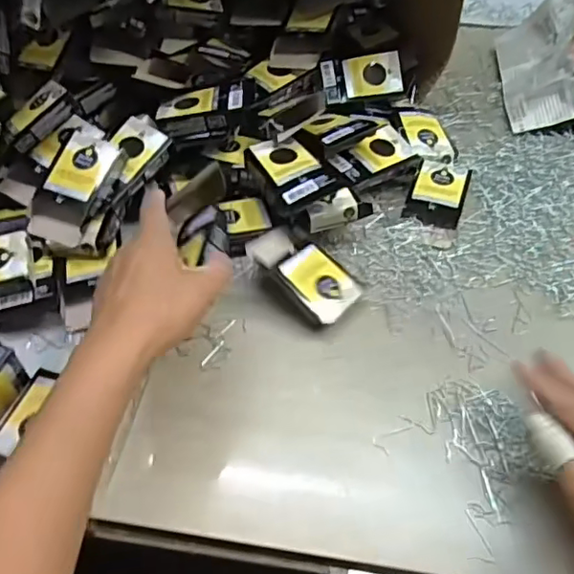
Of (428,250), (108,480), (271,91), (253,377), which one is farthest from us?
(271,91)

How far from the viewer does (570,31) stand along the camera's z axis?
682 millimetres

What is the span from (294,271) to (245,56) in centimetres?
27.9

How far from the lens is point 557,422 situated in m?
0.376

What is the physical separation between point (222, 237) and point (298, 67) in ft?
0.884

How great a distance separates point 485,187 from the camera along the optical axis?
23.31 inches

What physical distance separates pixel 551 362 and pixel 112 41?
51.6 cm

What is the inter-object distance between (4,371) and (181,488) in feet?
0.516

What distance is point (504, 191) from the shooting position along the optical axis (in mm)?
587

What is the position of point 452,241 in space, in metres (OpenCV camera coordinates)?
(0.158, -0.043, 0.551)

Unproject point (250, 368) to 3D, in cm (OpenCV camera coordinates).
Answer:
(-3.0, 6.8, 47.8)

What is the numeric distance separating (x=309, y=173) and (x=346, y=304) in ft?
0.403

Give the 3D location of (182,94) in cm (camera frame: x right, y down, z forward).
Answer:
(-10.6, -19.4, 58.4)

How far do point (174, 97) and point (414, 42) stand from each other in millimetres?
285

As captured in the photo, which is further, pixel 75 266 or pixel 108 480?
pixel 75 266

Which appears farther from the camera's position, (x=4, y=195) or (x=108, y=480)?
(x=4, y=195)

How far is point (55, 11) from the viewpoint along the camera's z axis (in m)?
0.589

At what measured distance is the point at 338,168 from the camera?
55.8 cm

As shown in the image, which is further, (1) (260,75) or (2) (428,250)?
(1) (260,75)

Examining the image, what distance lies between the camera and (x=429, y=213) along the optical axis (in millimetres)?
563

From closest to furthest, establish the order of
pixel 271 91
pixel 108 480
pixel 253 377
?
pixel 108 480
pixel 253 377
pixel 271 91

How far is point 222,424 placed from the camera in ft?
1.468

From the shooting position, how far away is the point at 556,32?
693mm
